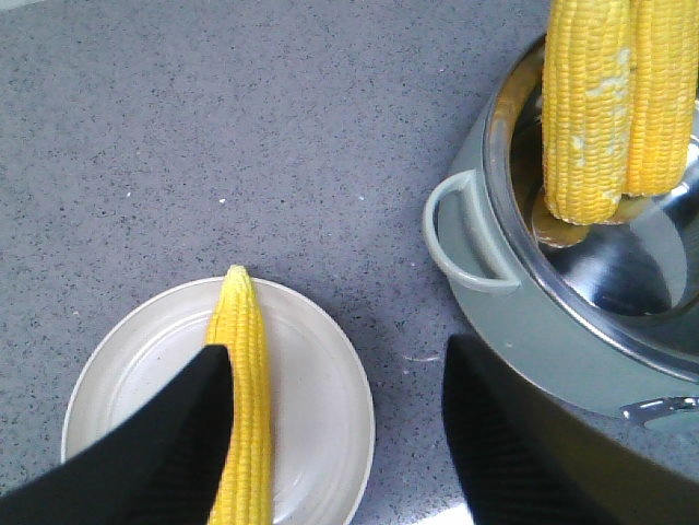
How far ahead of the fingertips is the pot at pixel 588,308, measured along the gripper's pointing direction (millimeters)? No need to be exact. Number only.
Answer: 137
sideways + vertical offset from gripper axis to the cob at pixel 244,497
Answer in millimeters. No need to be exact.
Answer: left by 50; down by 178
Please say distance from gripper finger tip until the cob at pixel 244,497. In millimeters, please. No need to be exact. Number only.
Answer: 229
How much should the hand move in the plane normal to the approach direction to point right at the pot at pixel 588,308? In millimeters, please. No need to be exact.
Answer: right by 129; down by 60
